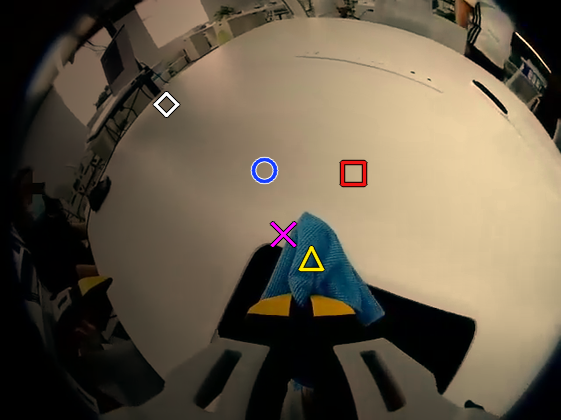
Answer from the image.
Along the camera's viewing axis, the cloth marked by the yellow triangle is 113 mm out.
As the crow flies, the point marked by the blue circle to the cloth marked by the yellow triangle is 111 mm.
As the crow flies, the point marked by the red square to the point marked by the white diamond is 496 mm.
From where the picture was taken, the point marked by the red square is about 167 mm away.
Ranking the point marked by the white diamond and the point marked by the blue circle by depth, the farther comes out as the point marked by the white diamond.
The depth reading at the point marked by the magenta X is 156 mm.
